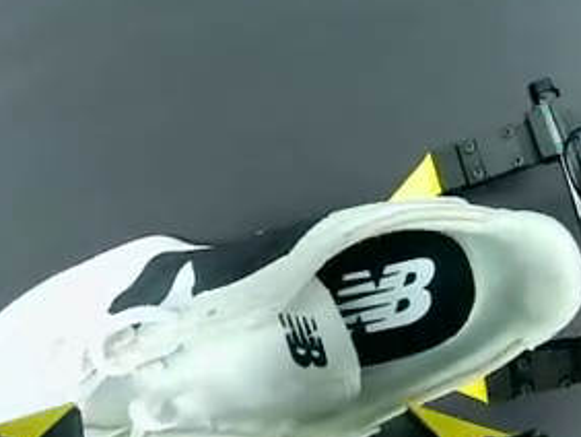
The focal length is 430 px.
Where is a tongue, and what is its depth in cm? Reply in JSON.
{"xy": [289, 367], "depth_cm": 14.9}
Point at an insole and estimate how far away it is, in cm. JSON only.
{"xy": [402, 285], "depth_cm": 19.1}
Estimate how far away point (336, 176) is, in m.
0.233
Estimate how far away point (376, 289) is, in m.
0.192
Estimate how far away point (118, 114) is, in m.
0.239
